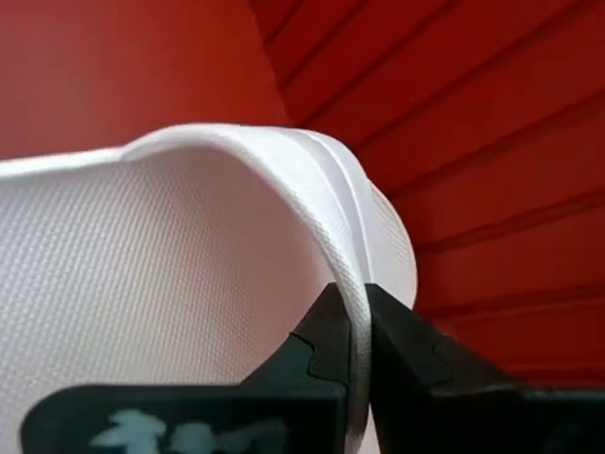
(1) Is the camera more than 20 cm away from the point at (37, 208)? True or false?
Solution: false
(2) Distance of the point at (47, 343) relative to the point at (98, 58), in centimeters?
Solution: Straight line: 15 cm.
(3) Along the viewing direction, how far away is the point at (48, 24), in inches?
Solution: Close to 8 in.
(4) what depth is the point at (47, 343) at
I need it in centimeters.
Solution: It's 10 cm away.
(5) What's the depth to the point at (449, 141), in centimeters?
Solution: 19 cm from the camera.
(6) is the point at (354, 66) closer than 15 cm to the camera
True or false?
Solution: false
